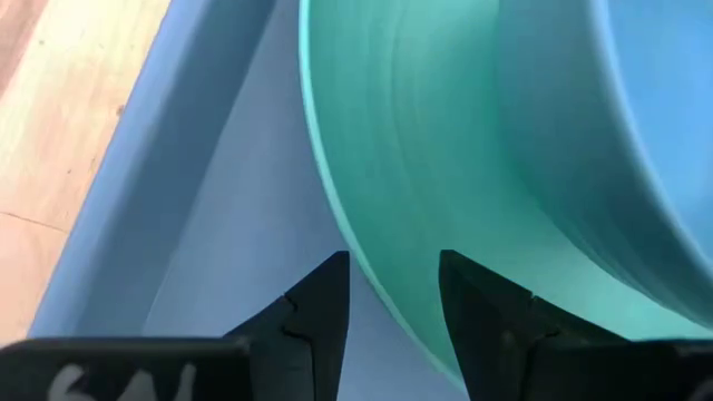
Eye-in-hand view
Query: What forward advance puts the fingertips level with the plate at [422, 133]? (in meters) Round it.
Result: 0.03
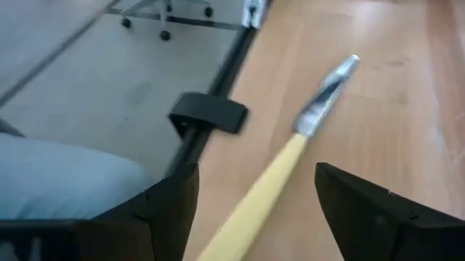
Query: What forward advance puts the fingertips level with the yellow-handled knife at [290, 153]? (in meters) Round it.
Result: 0.05
